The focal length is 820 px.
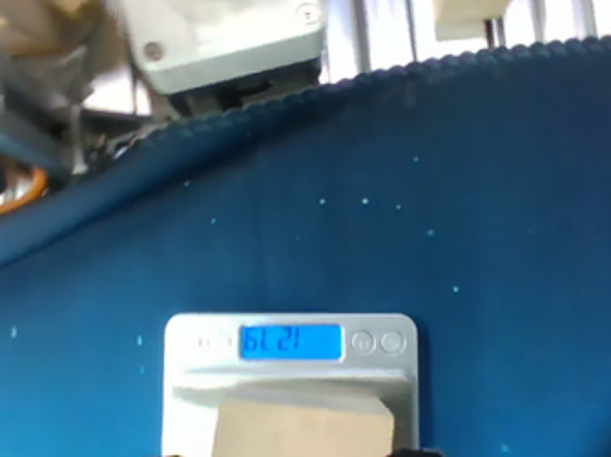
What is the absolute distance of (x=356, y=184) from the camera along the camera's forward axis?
35.5cm

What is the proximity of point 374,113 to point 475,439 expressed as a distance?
0.14m

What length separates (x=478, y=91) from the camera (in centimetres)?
35.8

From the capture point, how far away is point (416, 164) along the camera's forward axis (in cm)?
35.5

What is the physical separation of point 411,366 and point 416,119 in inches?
4.19

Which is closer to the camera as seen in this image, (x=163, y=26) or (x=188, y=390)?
(x=163, y=26)

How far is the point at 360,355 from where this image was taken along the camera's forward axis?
33.7cm

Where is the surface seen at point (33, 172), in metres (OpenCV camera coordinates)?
(-0.106, -0.022, 0.323)

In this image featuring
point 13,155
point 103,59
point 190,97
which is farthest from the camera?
point 103,59

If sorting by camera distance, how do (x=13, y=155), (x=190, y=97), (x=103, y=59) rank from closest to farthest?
1. (x=13, y=155)
2. (x=190, y=97)
3. (x=103, y=59)

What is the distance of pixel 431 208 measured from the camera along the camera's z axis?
1.159ft

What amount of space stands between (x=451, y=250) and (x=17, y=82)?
0.608ft

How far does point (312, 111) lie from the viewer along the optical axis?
35.4 centimetres

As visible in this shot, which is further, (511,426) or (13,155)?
(511,426)

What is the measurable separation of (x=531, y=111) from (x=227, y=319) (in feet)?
0.52

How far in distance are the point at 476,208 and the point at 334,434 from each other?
0.427ft

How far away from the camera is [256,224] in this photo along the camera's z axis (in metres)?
0.35

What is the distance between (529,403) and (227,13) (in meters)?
0.20

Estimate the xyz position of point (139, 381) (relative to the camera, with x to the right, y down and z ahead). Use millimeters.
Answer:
(-70, 65, 348)

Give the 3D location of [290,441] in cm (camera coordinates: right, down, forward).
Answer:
(-0.5, 6.9, 26.7)

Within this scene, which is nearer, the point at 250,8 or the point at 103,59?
the point at 250,8

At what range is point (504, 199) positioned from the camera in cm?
35.3

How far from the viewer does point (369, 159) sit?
1.167ft
